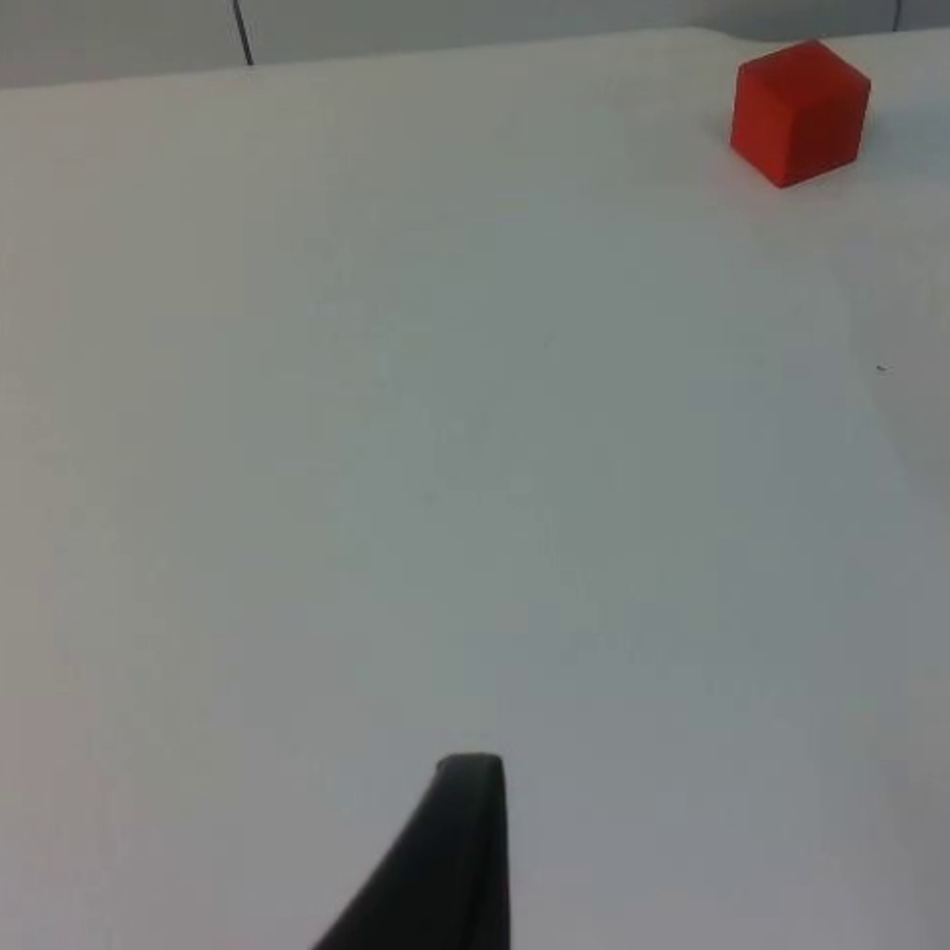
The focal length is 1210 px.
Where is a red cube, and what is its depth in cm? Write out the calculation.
Pixel: (798, 97)
Opposite edges: (793, 182), (807, 42)
Apparent size = sqrt((807 - 793)^2 + (182 - 42)^2) = 141 px
Physical size: about 7.2 cm
Distance = focal length * physical size / apparent size = 1210 * 7.2 / 141 = 61.8 cm
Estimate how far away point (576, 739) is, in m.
0.434
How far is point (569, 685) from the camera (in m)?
0.449
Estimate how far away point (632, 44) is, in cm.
73.7
